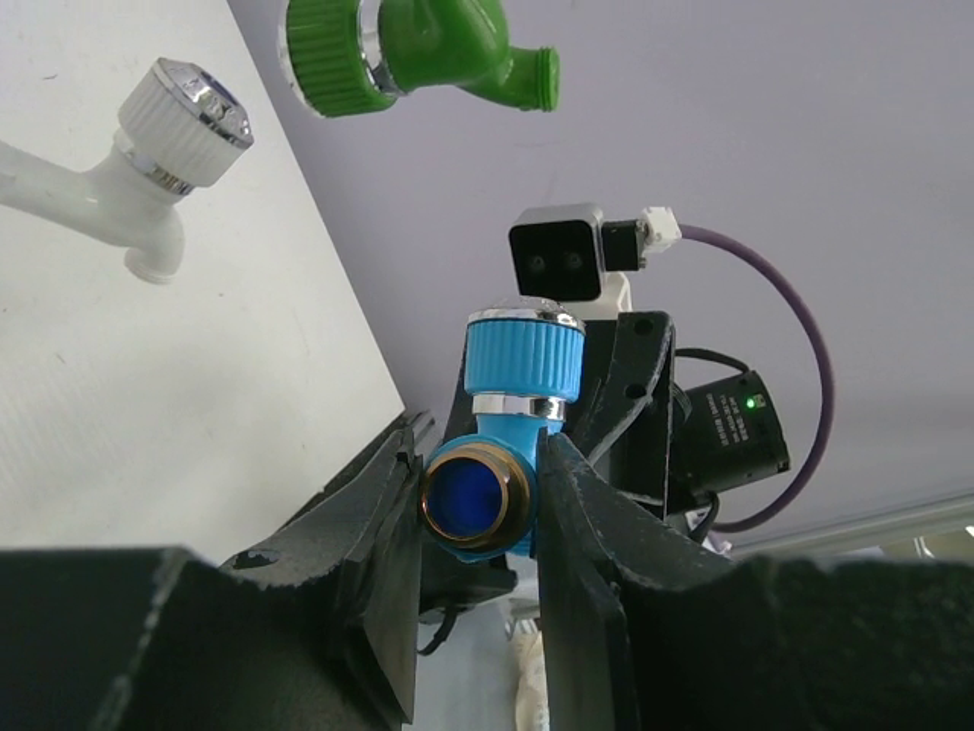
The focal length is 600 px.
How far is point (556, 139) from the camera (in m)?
0.65
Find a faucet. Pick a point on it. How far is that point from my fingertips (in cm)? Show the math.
Where the fingertips would meet: pixel (484, 443), depth ≈ 14.9 cm
Faucet: pixel (184, 128), depth ≈ 19.6 cm
Forward = object depth - fingertip depth = 19.6 - 14.9 = 4.7 cm
Right of the fingertips ≈ -10.0 cm
Down from the fingertips ≈ -9.9 cm
Distance = √(forward² + right² + down²) = √(4.7² + (-10.0)² + (-9.9)²) = 14.8 cm
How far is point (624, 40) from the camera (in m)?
0.61
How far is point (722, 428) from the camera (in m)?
0.30
